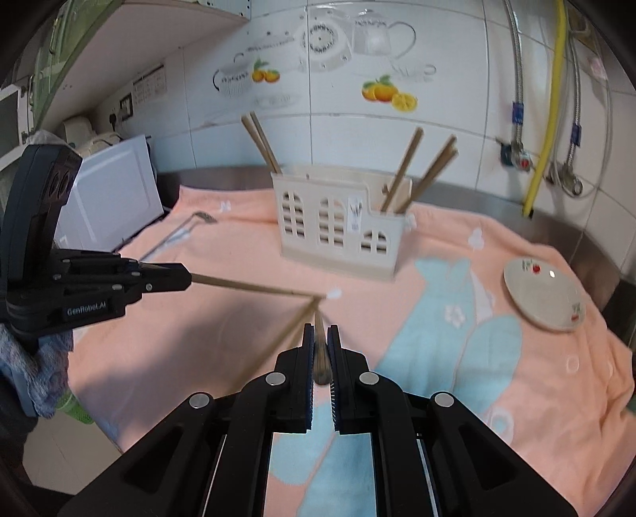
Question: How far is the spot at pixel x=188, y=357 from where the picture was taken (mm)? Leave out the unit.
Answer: 252

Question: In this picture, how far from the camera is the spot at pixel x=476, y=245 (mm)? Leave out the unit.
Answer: 400

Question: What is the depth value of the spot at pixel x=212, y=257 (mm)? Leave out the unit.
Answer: 412

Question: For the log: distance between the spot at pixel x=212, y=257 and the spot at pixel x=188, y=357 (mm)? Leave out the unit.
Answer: 208

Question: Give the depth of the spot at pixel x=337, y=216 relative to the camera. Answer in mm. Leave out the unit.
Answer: 320

